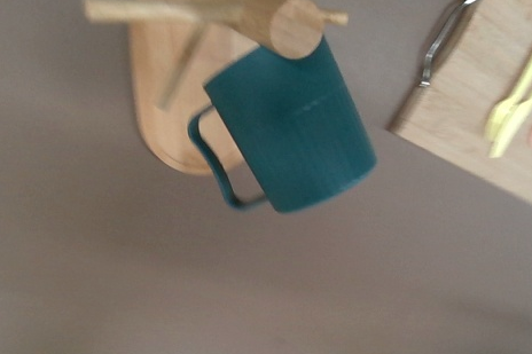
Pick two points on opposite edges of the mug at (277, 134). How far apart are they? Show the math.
Real span ≈ 9.5 cm
Edges: (244, 56), (309, 207)
Span in the image = √((309 − 244)² + (207 − 56)²) = 164 px
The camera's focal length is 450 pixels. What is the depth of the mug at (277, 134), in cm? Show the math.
Depth = focal length × real span / span in the image = 450 × 9.5 / 164 = 26.1 cm
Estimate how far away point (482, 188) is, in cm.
65.4
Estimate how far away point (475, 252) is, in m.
0.721
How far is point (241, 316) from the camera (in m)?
0.663
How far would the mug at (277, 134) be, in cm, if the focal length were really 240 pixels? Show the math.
Depth = focal length × real span / span in the image = 240 × 9.5 / 164 = 13.9 cm
